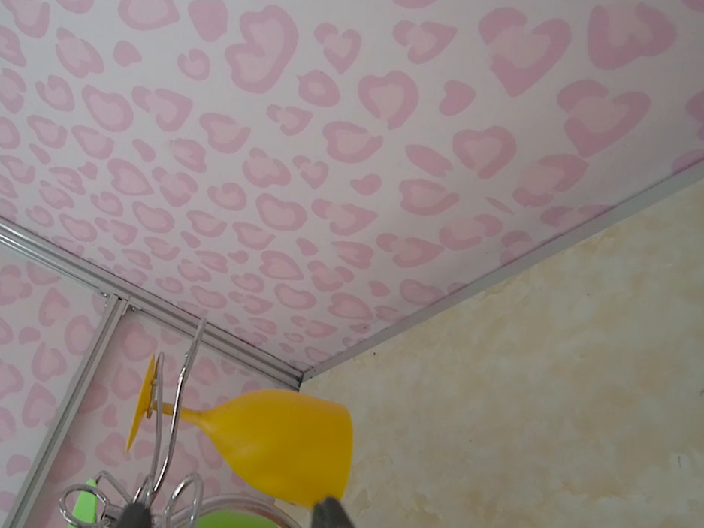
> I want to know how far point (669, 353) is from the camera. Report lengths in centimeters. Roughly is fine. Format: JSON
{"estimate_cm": 46}
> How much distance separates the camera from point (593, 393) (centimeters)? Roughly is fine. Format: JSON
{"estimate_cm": 49}
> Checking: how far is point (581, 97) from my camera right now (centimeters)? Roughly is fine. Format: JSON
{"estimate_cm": 50}
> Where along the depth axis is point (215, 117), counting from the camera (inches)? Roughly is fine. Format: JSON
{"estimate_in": 23}
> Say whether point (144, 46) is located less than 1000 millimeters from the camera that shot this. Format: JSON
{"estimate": true}
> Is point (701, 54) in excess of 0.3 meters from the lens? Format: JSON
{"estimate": true}
